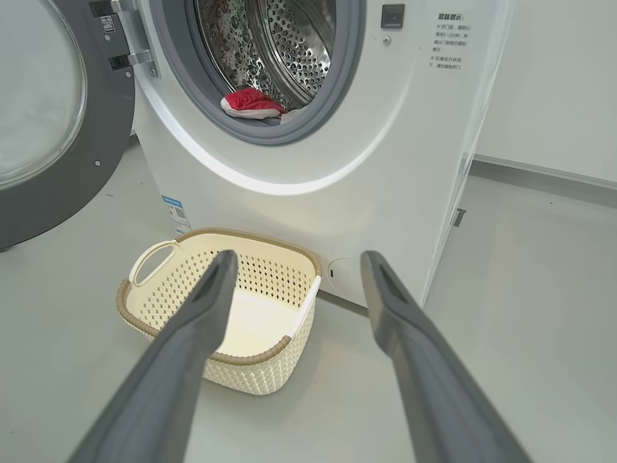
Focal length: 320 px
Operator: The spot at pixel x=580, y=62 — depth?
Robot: 69.5 cm
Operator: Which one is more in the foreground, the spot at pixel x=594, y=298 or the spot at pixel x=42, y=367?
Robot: The spot at pixel x=42, y=367
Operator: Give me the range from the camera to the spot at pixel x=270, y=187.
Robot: 51.1 cm
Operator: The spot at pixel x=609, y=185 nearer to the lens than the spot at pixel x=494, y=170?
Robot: Yes
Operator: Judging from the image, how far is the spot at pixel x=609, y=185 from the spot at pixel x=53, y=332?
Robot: 126.6 cm
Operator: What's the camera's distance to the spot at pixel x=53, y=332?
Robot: 55.1 cm
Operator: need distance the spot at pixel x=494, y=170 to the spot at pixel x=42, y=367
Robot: 116.8 cm
